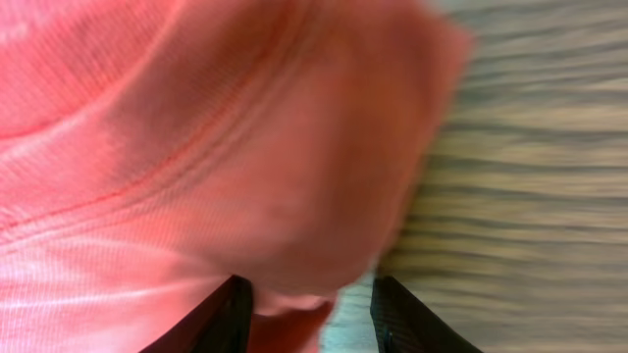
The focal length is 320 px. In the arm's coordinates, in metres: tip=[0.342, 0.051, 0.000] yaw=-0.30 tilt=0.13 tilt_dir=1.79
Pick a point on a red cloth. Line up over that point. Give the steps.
Red cloth: pixel (219, 123)
Where the gripper would land: (311, 282)
Gap right in the image ≈ -0.027 m
Gap up in the image ≈ 0.049 m
Image right, in the arm's axes = (cos(yaw), sin(yaw)) = (cos(-0.30), sin(-0.30)) = (0.955, -0.296)
Image up, in the arm's axes = (-sin(yaw), cos(yaw)) = (0.296, 0.955)
Move = gap right × image right + gap up × image up = -0.027 × (0.955, -0.296) + 0.049 × (0.296, 0.955) = (-0.011, 0.055) m
Goal = tip + move = (0.342, 0.051) + (-0.011, 0.055) = (0.331, 0.106) m
Length of the move = √((-0.011)² + 0.055²) = 0.056 m
Already lined up (within 0.02 m)? 0.056 ≥ 0.02, so no
